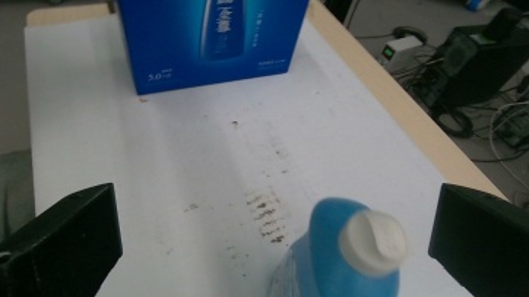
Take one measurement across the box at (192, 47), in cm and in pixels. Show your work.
Physical span ≈ 24.3 cm
Edge pixels: (127, 47), (294, 47)
Apparent span = 294 - 127 = 167 px
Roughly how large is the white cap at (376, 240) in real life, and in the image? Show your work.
Physical span ≈ 3.4 cm
Edge pixels: (351, 265), (397, 220)
Apparent span = sqrt((397 - 351)^2 + (265 - 220)^2) = 64 px
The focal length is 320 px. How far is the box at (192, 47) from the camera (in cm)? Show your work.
Depth = focal length * physical span / apparent span = 320 * 24.3 / 167 = 46.6 cm
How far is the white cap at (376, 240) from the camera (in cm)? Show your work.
Depth = focal length * physical span / apparent span = 320 * 3.4 / 64 = 17.0 cm
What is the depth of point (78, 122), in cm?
41.9
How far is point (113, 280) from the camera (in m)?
0.312
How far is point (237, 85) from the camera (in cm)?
50.0
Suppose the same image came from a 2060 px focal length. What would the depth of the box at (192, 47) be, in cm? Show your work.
Depth = focal length * physical span / apparent span = 2060 * 24.3 / 167 = 299.7 cm
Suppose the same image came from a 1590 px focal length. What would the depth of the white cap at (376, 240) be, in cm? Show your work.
Depth = focal length * physical span / apparent span = 1590 * 3.4 / 64 = 84.5 cm
